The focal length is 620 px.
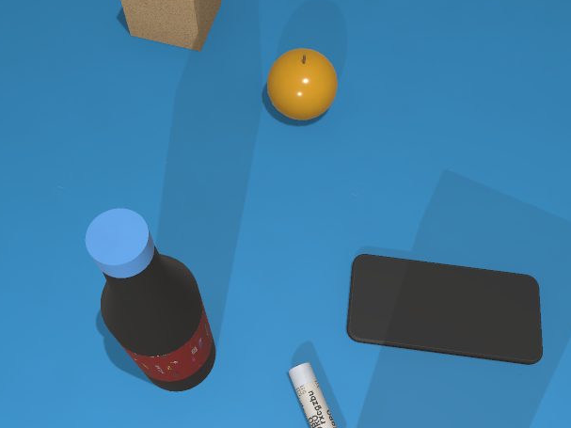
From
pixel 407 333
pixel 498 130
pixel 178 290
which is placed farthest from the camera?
pixel 498 130

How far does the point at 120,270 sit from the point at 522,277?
36.9 cm

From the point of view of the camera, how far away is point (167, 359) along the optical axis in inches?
15.80

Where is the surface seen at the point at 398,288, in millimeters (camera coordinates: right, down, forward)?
(96, 63, 527)

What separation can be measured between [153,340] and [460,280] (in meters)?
0.28

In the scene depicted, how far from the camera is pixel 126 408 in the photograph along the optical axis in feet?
1.59

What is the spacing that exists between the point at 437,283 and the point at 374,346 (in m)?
0.08

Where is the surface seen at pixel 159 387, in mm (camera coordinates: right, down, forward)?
(-99, 136, 490)

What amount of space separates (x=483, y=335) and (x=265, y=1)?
1.362 feet

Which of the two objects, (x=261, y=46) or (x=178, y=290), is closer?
(x=178, y=290)

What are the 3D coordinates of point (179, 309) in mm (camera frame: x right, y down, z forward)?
(-62, 56, 362)

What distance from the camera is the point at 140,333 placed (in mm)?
359

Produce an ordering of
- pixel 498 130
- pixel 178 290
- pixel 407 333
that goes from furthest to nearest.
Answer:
pixel 498 130
pixel 407 333
pixel 178 290

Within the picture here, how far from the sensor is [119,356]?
19.81 inches

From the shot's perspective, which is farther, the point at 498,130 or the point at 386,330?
the point at 498,130

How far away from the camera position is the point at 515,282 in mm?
532

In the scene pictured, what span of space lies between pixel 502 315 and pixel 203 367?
0.25 metres

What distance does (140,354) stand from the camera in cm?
38.6

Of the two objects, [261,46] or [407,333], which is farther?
[261,46]

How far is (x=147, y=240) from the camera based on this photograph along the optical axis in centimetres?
29.8

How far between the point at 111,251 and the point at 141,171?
296 millimetres

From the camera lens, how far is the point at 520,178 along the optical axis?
0.59 metres

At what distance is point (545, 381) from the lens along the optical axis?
0.50 m
